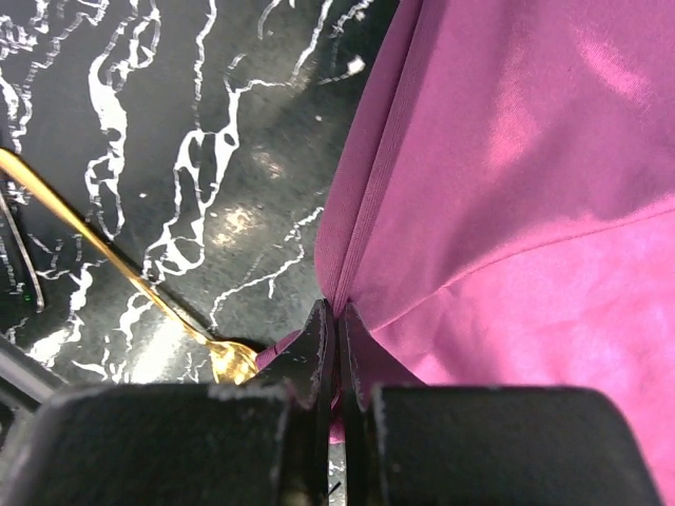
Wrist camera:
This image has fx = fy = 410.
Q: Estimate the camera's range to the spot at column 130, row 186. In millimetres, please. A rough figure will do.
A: approx. 209 mm
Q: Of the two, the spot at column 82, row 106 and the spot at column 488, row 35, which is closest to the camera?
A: the spot at column 488, row 35
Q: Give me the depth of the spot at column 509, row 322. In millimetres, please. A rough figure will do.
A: approx. 180 mm
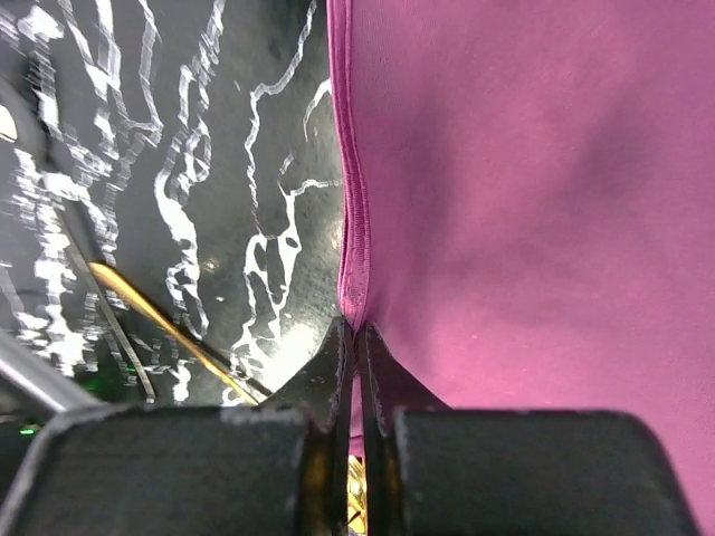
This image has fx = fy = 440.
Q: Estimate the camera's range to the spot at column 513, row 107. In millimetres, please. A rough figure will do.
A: approx. 134 mm
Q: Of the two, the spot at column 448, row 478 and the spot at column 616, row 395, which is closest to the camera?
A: the spot at column 448, row 478
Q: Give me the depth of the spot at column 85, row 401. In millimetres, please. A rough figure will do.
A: approx. 319 mm
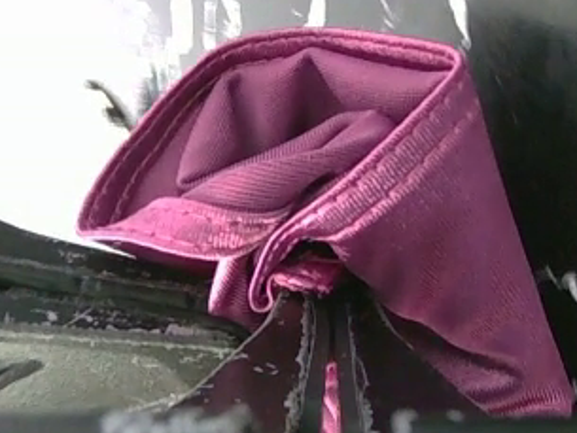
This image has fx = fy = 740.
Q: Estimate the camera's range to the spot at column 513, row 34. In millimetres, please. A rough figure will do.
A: approx. 111 mm
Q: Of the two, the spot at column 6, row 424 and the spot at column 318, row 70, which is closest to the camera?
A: the spot at column 6, row 424
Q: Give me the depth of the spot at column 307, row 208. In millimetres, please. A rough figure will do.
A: approx. 108 mm
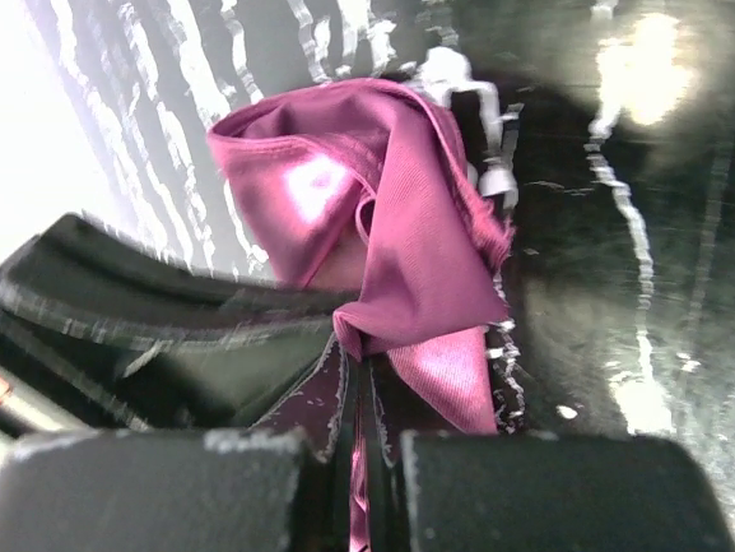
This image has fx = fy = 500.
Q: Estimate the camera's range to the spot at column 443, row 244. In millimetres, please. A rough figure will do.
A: approx. 129 mm
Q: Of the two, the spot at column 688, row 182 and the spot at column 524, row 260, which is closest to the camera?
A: the spot at column 688, row 182
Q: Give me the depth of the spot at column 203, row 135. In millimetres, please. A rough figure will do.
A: approx. 242 mm
